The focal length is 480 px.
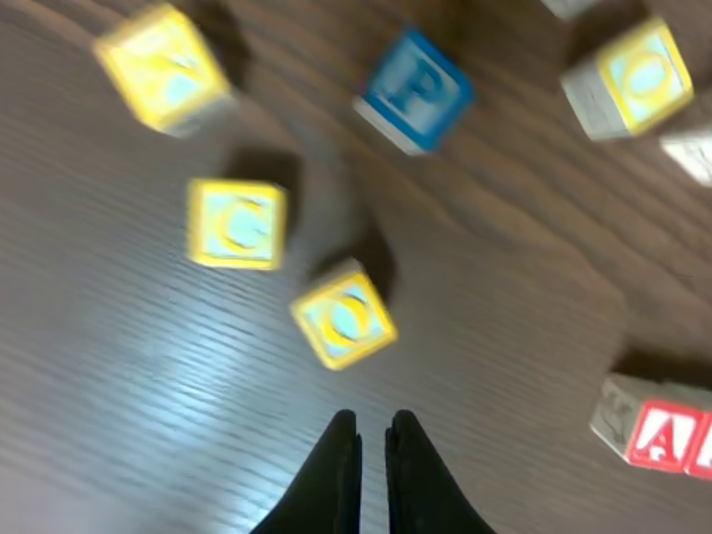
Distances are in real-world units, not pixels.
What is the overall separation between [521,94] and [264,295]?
138 millimetres

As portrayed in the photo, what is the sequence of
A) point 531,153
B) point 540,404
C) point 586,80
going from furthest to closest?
point 540,404, point 531,153, point 586,80

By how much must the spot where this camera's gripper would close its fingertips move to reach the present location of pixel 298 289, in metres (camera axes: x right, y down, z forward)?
(-0.026, -0.024, 0.114)

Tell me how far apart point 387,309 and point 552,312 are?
76 millimetres

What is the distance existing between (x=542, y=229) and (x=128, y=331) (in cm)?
18.5

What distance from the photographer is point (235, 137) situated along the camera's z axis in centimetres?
19.7

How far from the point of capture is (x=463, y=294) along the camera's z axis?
214 millimetres

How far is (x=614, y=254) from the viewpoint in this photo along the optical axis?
215 millimetres

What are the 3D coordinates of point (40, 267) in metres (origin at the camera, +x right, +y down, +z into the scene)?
(-0.130, 0.000, 0.201)

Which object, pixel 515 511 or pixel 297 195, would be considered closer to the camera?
pixel 297 195

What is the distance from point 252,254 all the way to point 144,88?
66 millimetres

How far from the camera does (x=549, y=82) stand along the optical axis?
0.657 ft

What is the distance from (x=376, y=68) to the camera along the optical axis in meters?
0.195

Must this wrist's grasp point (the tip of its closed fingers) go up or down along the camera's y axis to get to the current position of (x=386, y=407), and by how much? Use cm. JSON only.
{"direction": "down", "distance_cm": 3.1}

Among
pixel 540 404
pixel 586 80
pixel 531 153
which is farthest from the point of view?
pixel 540 404

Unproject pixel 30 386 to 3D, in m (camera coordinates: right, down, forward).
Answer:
(-0.140, 0.051, 0.209)

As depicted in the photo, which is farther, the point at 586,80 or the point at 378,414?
the point at 378,414

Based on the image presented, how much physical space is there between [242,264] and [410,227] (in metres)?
0.074

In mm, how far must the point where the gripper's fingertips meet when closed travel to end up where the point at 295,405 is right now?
129

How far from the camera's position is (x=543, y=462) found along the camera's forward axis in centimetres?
23.1

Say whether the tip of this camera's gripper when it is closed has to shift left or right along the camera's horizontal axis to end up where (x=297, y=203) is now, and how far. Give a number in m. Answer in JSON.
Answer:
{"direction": "left", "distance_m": 0.026}

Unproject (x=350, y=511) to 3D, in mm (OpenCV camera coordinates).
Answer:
(-1, 36, 70)

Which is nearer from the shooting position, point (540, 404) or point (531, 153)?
point (531, 153)

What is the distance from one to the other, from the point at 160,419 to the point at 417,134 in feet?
0.537

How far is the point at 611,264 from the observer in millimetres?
216

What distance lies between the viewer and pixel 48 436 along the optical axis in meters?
0.213

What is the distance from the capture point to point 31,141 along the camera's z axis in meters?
0.192
